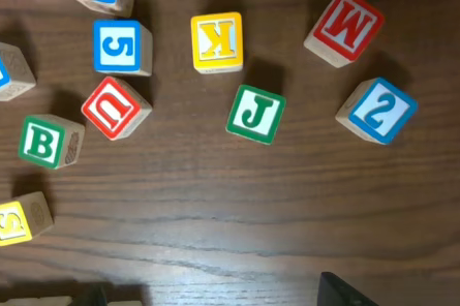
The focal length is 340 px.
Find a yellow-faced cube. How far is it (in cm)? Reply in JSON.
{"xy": [216, 27], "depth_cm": 19.8}
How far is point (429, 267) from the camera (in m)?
0.244
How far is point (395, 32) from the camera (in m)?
0.215
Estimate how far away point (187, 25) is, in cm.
22.8
